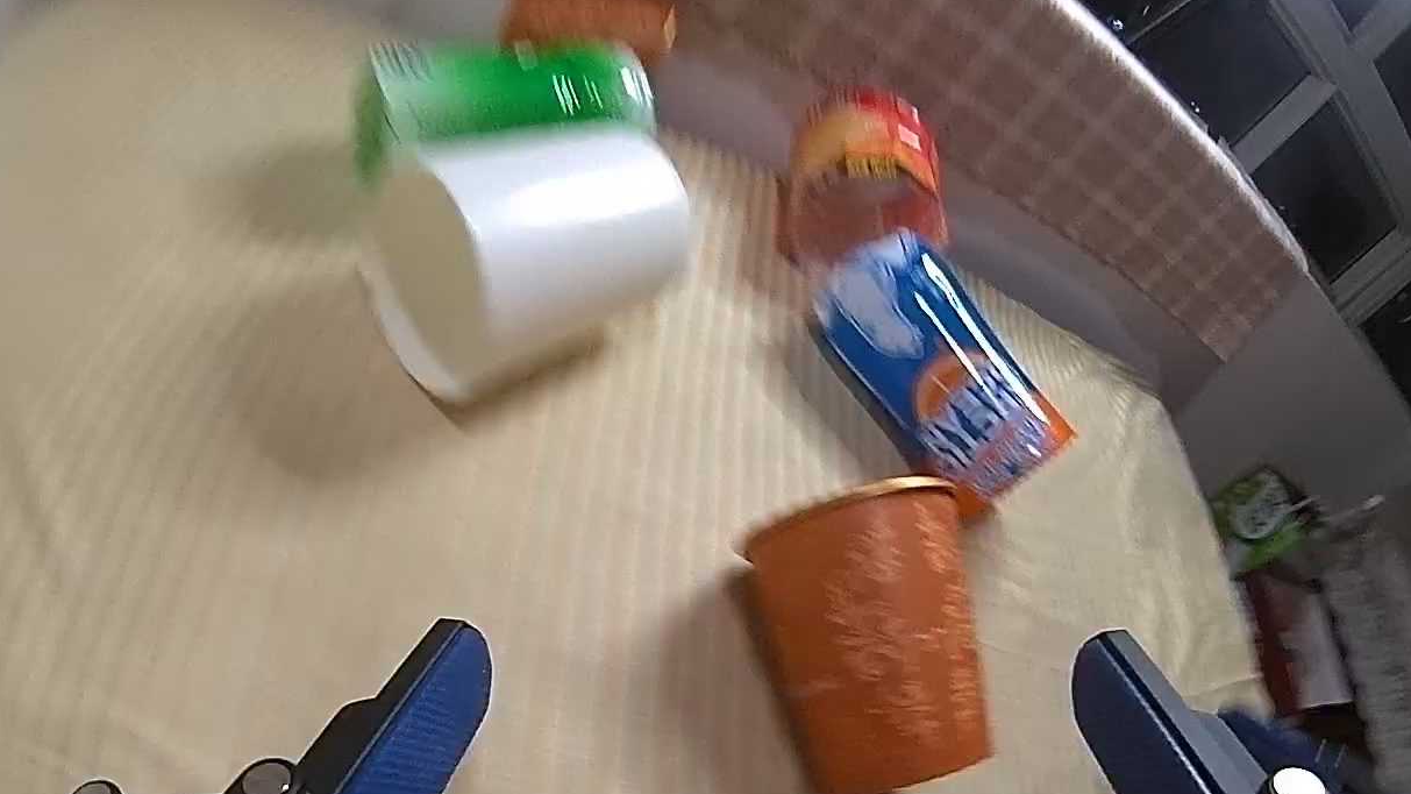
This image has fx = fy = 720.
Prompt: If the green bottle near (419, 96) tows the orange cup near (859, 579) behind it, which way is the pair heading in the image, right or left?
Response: Left.

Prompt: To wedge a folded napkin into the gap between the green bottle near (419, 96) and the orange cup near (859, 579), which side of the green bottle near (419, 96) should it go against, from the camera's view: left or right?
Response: Right.

